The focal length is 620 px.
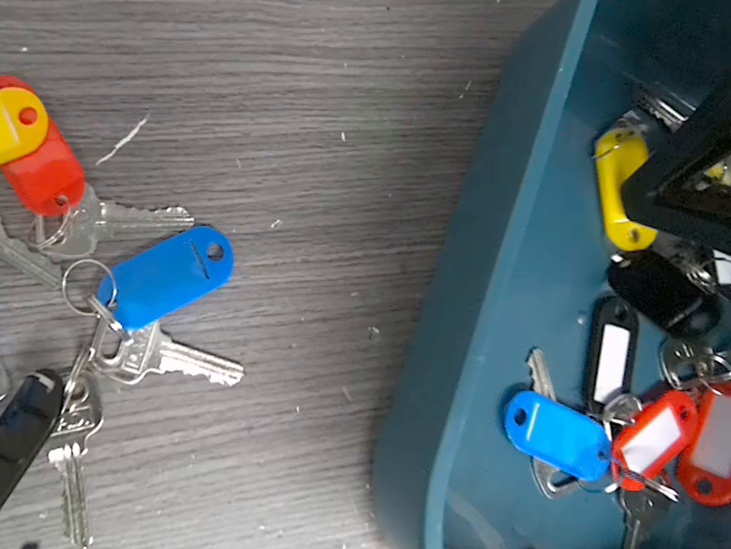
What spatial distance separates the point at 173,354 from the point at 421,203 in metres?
0.112

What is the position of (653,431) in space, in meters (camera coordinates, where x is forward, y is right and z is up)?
(0.272, 0.110, -0.057)

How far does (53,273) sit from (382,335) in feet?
0.401

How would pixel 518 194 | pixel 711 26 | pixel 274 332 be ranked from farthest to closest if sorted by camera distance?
pixel 711 26 → pixel 274 332 → pixel 518 194

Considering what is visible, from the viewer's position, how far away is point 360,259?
241mm

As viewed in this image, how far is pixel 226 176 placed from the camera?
0.221 meters

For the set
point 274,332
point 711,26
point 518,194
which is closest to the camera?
point 518,194

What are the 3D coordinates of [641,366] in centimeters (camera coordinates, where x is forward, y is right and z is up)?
(28.7, 11.2, -3.5)

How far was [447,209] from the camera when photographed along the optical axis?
25.8cm

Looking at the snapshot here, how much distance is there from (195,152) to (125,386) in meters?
0.081

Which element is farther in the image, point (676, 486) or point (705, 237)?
point (676, 486)

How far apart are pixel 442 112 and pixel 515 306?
0.079 metres

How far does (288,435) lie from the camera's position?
224 mm

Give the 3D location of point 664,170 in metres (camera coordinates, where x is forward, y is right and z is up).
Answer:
(0.246, 0.105, 0.036)

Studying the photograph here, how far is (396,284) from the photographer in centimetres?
24.6

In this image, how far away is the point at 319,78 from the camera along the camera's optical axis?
24.0 cm

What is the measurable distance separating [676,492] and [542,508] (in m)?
0.058

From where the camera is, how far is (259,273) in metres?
0.224

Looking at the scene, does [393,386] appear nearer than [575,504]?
Yes

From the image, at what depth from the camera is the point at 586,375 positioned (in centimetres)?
27.5

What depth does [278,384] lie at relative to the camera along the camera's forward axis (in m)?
0.224

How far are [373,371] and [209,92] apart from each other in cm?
11.5
